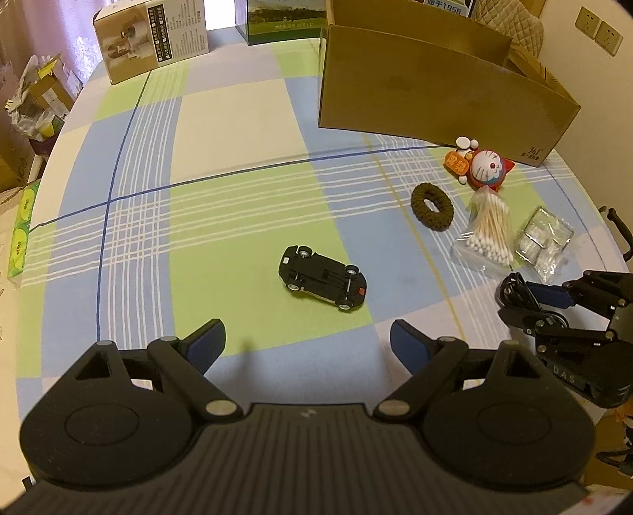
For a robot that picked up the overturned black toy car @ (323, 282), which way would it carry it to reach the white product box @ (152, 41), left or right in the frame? Left.
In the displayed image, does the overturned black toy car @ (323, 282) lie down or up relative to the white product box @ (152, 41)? Down.
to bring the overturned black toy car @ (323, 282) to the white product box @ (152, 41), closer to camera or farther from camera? Farther.
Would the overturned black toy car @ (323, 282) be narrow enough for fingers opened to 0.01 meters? No.
